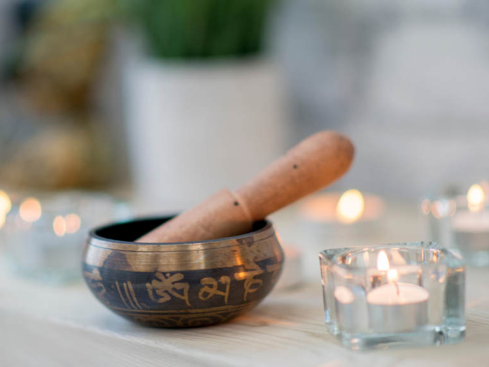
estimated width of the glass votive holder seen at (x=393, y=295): 77 millimeters
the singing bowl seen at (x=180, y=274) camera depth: 536 millimeters
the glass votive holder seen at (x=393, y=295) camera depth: 510 millimeters
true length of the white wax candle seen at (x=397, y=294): 34 millimeters
